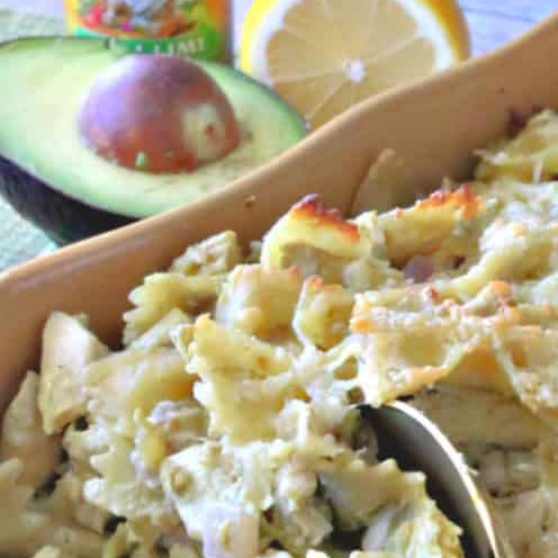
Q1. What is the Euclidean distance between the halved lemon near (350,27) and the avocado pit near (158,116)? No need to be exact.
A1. About 8 cm apart.

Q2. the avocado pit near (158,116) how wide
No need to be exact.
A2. Roughly 4 cm.

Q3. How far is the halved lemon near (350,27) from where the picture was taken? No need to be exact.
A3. The camera is 59 cm from the halved lemon near (350,27).

